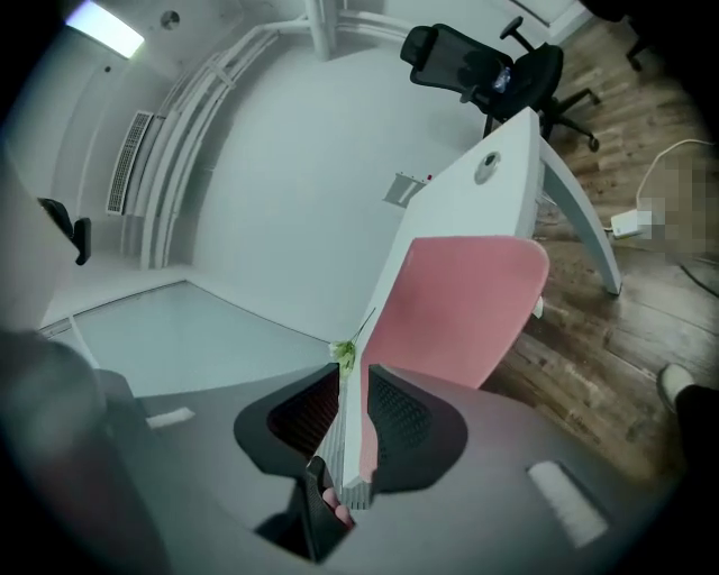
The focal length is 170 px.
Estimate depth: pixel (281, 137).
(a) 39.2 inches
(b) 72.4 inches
(a) 39.2 inches
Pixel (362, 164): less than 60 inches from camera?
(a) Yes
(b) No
(a) Yes
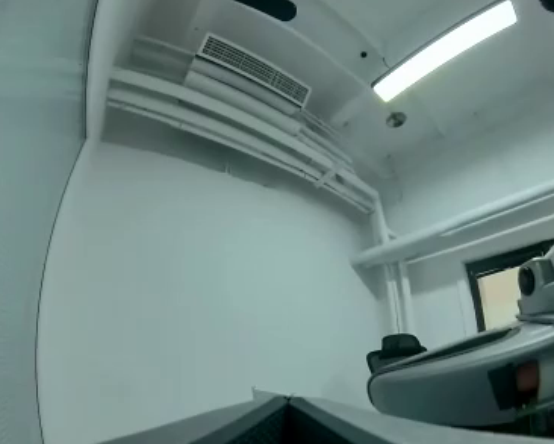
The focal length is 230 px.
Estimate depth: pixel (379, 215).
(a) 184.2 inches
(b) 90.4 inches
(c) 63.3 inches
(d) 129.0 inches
(b) 90.4 inches
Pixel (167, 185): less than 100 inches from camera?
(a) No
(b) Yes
(b) Yes
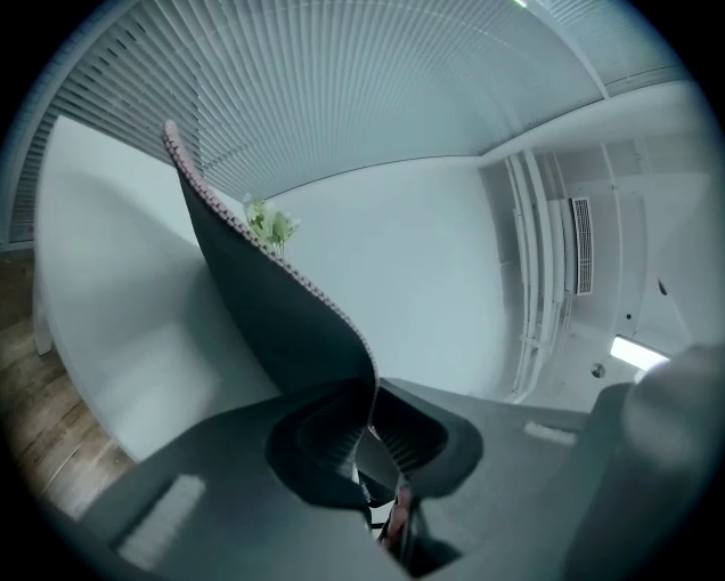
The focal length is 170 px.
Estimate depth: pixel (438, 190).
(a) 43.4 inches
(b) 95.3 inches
(a) 43.4 inches
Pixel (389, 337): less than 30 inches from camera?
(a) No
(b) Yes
(a) No
